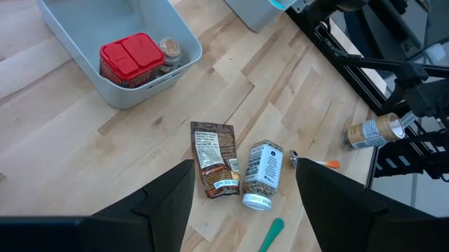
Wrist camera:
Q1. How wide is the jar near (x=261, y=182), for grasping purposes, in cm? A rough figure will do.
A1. Approx. 5 centimetres.

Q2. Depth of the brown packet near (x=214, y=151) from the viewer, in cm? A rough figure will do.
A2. Approx. 36 centimetres.

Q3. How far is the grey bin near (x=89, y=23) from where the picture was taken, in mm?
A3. Approx. 335 millimetres.

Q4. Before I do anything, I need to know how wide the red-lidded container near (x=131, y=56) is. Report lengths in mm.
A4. Approx. 77 millimetres.

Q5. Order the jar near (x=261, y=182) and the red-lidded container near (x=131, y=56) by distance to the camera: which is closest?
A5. The red-lidded container.

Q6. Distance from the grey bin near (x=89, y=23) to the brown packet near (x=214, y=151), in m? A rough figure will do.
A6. Approx. 0.27 metres.

